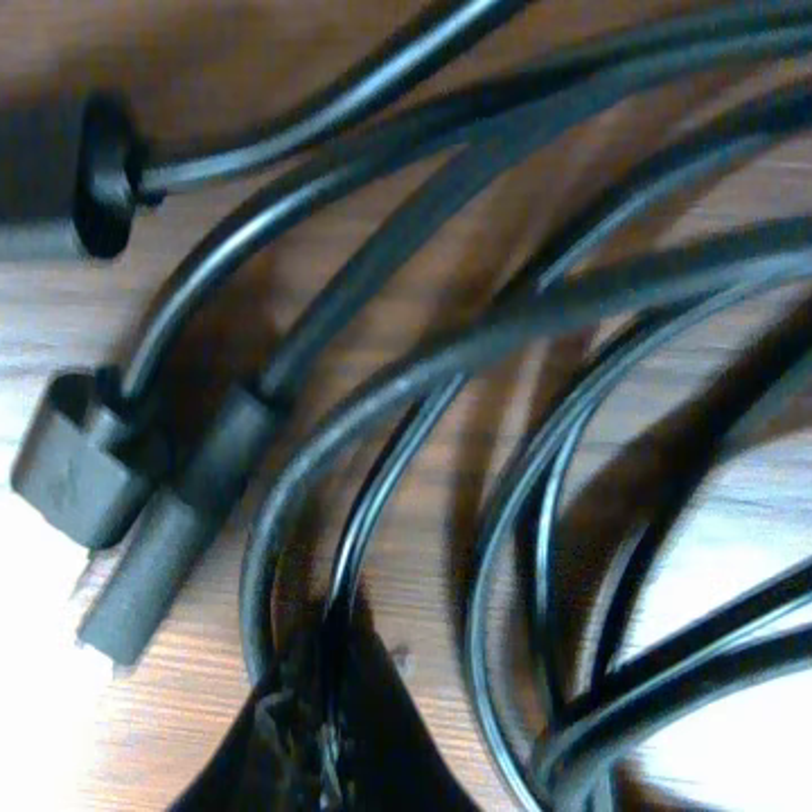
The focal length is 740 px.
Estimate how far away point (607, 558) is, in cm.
8.6
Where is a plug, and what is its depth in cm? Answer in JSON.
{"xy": [10, 181], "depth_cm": 7.4}
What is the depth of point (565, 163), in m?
0.071
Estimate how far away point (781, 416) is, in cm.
7.9
